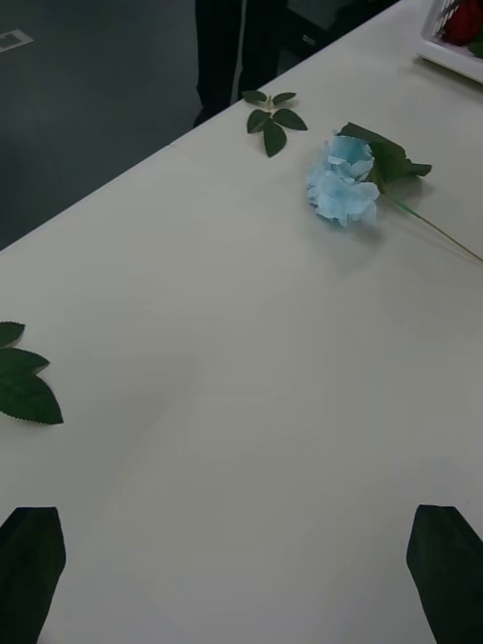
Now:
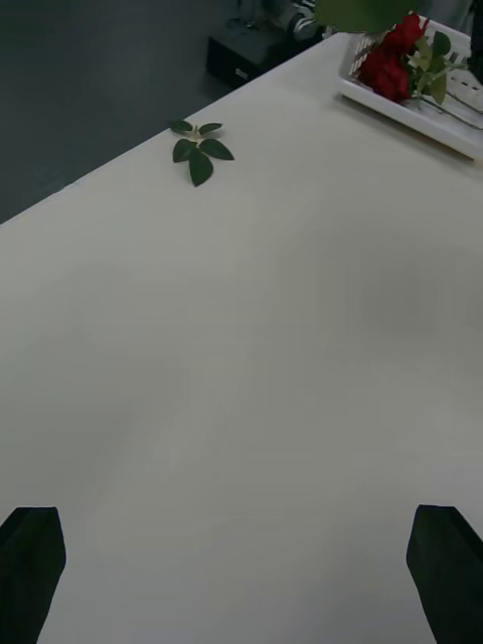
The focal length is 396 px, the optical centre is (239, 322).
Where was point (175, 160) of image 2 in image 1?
[249, 131]
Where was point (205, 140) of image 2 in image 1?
[279, 110]
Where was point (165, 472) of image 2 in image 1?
[240, 424]
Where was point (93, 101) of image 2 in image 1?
[159, 75]
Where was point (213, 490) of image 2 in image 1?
[284, 444]
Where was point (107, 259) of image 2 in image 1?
[186, 226]
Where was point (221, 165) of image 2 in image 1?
[295, 135]
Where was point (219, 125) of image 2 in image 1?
[293, 94]
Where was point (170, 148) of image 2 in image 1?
[244, 119]
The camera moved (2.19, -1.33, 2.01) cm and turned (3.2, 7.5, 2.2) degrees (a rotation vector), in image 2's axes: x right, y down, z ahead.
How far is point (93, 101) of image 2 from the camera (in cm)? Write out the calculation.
Same point in image 1: (159, 75)
Lens distortion: small
With the camera's turn undone = (159, 75) rotated by (-3.2, -7.5, -2.2) degrees = (98, 101)
Parallax in x = 98 - 93 = 5 px, too small to triangulate
Depth ≈ 199.1 cm
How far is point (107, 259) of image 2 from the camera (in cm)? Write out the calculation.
Same point in image 1: (186, 226)
Lens distortion: small
With the camera's turn undone = (186, 226) rotated by (-3.2, -7.5, -2.2) degrees = (130, 250)
Parallax in x = 130 - 107 = 23 px
Pixels from centre = 130 - 239 = -109 px
Depth = (focal length * move right - pixels from centre * move ahead) / parallax = (396 * 2.19 - (-109) * 2.01) / 23 = (867.24 - (-219.09)) / 23 = 1086.33 / 23 = 47.2 cm
